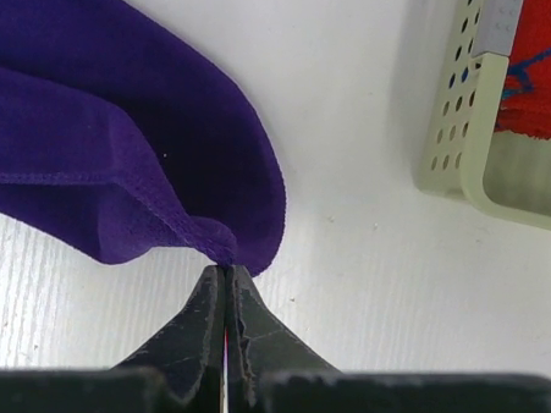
distance from camera to the spot at pixel (139, 27): 0.276 meters
depth separation the spot at pixel (158, 345) to the spot at pixel (268, 180): 0.201 meters
the spot at pixel (285, 49) range from camera: 0.293 meters
line length the spot at pixel (158, 345) to the spot at pixel (83, 319): 0.219 meters
the spot at pixel (83, 319) depth estimate: 0.284 meters
camera-to-spot at pixel (419, 213) distance: 0.308 meters
camera-to-spot at pixel (358, 243) distance: 0.304 meters
spatial distance the spot at pixel (419, 213) to the spot at pixel (268, 180): 0.090 meters
